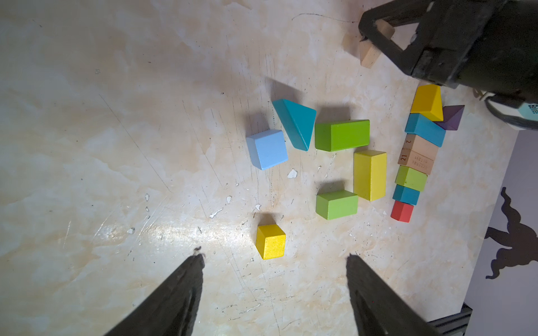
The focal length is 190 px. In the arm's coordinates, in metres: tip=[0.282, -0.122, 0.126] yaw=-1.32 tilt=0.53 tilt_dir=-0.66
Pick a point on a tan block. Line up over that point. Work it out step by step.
Tan block: pixel (417, 144)
Spot straight below the gripper: (224, 195)
Gap right in the image ~ 0.307 m
Gap up in the image ~ 0.042 m
Image right, in the arm's axes = (cos(yaw), sin(yaw)) = (cos(-1.32), sin(-1.32)) = (0.248, -0.969)
Image up, in the arm's axes = (-sin(yaw), cos(yaw)) = (0.969, 0.248)
Move = gap right * image right + gap up * image up = 0.307 * (0.248, -0.969) + 0.042 * (0.969, 0.248) = (0.117, -0.287) m
New position = tip + move = (0.282, -0.122) + (0.117, -0.287) = (0.399, -0.409) m
Distance to move = sqrt(0.117**2 + (-0.287)**2) = 0.310 m
Lined up before moving (within 0.02 m)? 0.310 >= 0.02, so no
